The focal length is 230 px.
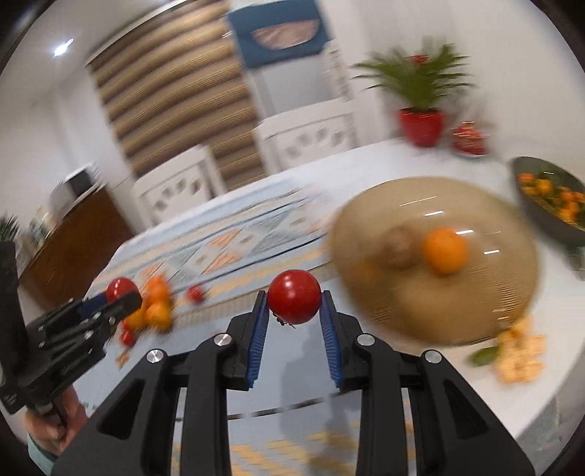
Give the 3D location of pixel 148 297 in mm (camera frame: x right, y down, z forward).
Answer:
(-245, 94, 319)

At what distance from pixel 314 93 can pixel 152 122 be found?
1.380 m

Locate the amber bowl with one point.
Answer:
(486, 304)

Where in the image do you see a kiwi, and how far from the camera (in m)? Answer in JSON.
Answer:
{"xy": [399, 247], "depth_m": 0.252}

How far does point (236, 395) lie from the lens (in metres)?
0.194

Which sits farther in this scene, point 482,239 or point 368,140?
point 368,140

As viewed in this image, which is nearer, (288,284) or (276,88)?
(288,284)

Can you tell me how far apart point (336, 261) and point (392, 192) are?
153mm

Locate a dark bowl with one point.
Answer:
(541, 212)

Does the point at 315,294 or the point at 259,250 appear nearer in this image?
the point at 315,294

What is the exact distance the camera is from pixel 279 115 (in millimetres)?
682

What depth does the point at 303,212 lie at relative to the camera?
42.1 centimetres

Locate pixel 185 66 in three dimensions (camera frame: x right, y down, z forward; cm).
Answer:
(-85.8, -139.9, 124.8)

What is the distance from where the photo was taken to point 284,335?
24.2cm

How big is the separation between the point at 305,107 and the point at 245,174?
1276 millimetres

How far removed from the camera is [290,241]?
0.371 m

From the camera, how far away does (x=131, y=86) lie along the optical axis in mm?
1197

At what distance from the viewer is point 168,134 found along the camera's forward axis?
5.020 feet

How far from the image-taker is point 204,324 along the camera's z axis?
28.7 cm

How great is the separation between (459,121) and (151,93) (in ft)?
6.738
